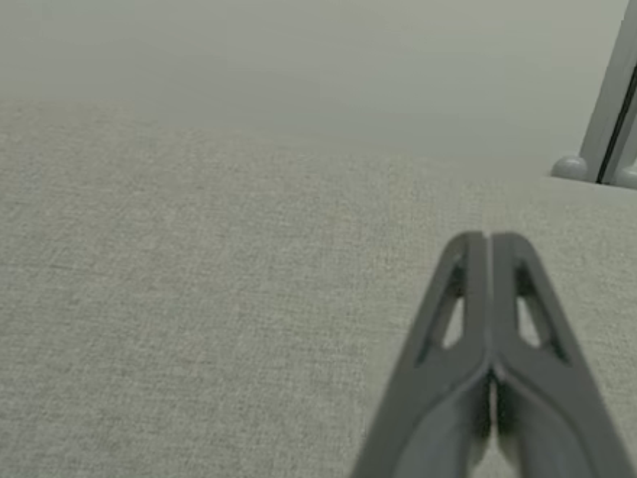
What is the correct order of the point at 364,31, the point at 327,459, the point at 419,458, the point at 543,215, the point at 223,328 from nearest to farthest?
the point at 419,458
the point at 327,459
the point at 223,328
the point at 543,215
the point at 364,31

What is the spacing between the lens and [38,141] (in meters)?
0.40

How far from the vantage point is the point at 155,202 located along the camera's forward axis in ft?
1.15

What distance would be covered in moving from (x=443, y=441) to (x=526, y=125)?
703 mm

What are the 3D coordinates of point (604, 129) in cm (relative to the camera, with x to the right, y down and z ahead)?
(30.4, -11.8, 71.8)

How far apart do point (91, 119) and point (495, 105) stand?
42.2 cm

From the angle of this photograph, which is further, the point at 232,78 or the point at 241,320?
the point at 232,78

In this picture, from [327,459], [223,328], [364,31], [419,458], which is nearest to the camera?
[419,458]

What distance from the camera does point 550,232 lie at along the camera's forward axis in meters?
0.36

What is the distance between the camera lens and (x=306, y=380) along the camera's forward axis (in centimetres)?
25.6

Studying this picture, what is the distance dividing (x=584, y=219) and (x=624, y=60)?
38.3 cm

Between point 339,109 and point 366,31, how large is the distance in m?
0.09

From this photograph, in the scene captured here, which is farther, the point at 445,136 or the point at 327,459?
the point at 445,136

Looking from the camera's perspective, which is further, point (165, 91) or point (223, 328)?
point (165, 91)

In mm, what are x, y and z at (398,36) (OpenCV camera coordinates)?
(78, -200, 698)

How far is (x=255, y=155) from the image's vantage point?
408 millimetres

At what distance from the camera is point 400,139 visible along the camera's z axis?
754 millimetres

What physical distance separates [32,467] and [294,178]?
0.20 meters

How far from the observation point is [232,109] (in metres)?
0.77

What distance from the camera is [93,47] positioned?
754mm

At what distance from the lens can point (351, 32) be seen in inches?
27.73

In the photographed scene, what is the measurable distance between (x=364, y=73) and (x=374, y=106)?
3.7 cm

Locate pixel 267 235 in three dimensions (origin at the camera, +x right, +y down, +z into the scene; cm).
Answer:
(-2.1, -0.2, 33.1)
